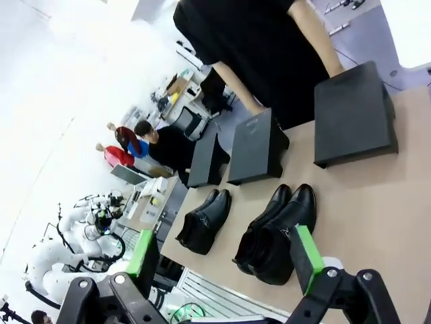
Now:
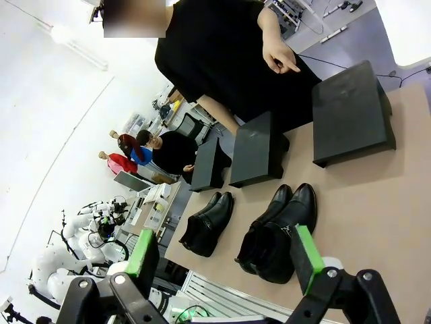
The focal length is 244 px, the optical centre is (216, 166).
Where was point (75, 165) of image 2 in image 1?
[71, 157]
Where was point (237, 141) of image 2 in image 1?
[236, 138]
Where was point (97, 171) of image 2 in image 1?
[93, 163]
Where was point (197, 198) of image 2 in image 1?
[194, 194]
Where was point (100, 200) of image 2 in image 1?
[96, 193]
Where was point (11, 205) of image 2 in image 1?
[7, 197]
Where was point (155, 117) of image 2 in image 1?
[152, 110]
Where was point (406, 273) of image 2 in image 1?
[405, 280]
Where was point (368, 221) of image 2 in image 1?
[368, 225]
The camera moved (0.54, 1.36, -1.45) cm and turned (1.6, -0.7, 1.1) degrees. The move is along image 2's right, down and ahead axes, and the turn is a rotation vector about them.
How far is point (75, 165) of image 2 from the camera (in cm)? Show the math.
In image 1: (71, 157)
Lens distortion: too large to triangulate
Estimated depth ≈ 469.5 cm
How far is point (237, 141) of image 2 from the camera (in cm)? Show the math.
In image 1: (236, 138)
Lens distortion: small
Corrected for the turn = (236, 138) rotated by (-1.6, 0.7, -1.1) degrees = (238, 144)
Parallax in y = 144 − 141 = 3 px, too small to triangulate
Estimated depth ≈ 97.1 cm
